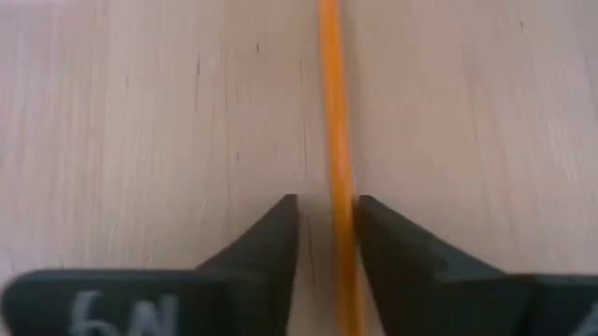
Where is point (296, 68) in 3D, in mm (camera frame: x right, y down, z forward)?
(0, -33, 101)

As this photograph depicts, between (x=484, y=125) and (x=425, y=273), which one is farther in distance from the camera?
(x=484, y=125)

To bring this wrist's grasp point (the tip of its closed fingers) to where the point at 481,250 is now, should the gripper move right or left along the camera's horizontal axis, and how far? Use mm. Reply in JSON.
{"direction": "right", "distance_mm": 46}

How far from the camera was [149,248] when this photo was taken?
0.091 meters

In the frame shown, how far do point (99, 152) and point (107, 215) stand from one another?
0.020 metres

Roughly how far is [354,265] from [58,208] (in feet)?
0.302

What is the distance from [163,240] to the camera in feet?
0.302

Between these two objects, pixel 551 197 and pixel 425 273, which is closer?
pixel 425 273

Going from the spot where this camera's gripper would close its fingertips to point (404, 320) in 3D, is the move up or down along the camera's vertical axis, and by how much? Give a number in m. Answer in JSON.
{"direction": "down", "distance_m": 0.017}

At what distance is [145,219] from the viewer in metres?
0.092

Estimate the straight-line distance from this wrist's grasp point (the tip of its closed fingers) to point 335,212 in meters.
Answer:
0.015

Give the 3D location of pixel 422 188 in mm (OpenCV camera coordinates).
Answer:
(40, 6, 96)

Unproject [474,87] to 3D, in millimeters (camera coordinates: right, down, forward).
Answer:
(59, -27, 101)

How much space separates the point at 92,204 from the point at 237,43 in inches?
2.71

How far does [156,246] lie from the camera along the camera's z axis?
0.092 m

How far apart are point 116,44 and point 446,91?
112 mm

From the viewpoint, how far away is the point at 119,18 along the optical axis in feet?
0.337

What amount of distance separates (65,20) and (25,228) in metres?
0.070

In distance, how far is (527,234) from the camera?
9.3cm

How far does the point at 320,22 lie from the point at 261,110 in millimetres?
37

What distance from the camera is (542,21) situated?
0.340 feet

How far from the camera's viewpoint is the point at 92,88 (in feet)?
0.323

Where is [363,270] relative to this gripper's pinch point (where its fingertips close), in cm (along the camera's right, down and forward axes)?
(1.0, 1.3, -1.6)

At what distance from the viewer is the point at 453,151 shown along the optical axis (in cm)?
9.8
